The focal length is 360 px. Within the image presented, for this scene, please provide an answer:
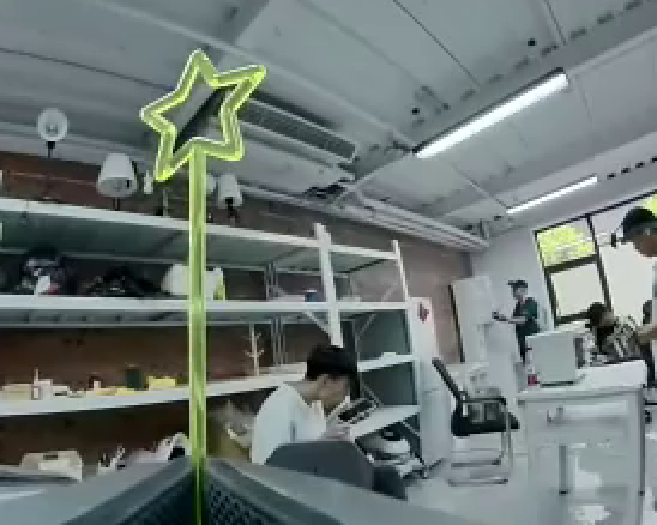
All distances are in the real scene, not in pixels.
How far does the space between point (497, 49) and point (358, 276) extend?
7.708 feet

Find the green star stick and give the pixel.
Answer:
(197,358)

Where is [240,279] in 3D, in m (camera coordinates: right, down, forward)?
(-0.690, 0.135, 2.864)

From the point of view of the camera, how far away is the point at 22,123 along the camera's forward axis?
196.1 centimetres

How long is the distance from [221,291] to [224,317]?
29.7cm

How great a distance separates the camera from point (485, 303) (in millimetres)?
6140

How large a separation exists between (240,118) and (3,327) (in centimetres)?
200.5

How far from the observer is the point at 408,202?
5.423 m

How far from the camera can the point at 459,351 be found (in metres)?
5.996

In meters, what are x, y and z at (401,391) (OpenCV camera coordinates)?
(0.714, 1.179, 3.400)

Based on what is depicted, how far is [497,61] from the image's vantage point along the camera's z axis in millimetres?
2749

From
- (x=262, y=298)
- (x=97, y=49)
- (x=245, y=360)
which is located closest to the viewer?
(x=97, y=49)

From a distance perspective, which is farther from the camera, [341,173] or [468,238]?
[468,238]

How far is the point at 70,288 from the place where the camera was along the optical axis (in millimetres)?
1412

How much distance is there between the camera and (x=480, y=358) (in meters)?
5.810

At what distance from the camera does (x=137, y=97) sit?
2.205 m

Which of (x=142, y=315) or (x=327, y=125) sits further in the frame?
(x=327, y=125)

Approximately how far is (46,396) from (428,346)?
3250mm
